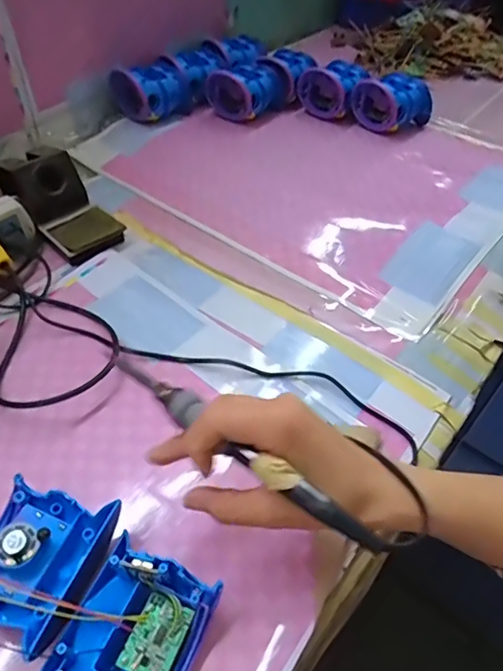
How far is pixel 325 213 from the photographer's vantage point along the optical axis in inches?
23.97

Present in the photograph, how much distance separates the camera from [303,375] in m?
0.450

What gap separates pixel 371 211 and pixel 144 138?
1.107ft

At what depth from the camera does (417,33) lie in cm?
88.8

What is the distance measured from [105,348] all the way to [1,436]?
114mm

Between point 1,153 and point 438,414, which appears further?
point 1,153

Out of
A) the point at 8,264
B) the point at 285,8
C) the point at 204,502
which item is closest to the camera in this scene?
the point at 204,502

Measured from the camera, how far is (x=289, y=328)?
19.40 inches

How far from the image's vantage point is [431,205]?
0.609 metres

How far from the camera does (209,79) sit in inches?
29.05

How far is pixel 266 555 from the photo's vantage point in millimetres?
350

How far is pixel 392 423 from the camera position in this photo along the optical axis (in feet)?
1.390

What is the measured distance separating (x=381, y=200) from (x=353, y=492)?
0.434 meters

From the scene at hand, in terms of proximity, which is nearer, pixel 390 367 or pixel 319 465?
pixel 319 465

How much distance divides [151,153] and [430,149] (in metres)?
0.391

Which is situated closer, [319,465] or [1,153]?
[319,465]

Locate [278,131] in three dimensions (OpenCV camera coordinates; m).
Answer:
(0.040, -0.298, 0.743)

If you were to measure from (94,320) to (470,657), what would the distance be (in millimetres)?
846

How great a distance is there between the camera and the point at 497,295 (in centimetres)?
51.4

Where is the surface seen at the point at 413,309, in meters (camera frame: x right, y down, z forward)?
(0.163, -0.026, 0.514)

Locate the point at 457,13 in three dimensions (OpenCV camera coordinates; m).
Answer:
(0.374, -0.585, 0.927)

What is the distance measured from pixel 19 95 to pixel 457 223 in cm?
56.1

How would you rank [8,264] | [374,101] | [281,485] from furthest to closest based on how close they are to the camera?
[374,101] → [8,264] → [281,485]
